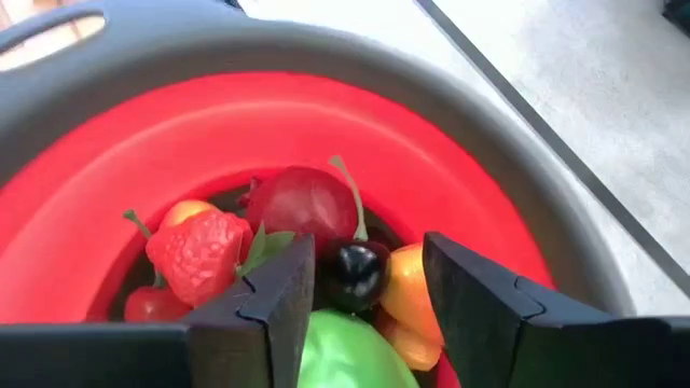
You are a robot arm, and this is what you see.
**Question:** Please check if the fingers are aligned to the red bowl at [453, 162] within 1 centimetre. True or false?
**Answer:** false

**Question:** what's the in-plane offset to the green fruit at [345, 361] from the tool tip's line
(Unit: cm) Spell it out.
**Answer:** one centimetre to the left, two centimetres down

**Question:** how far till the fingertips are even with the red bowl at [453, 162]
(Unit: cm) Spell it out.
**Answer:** three centimetres

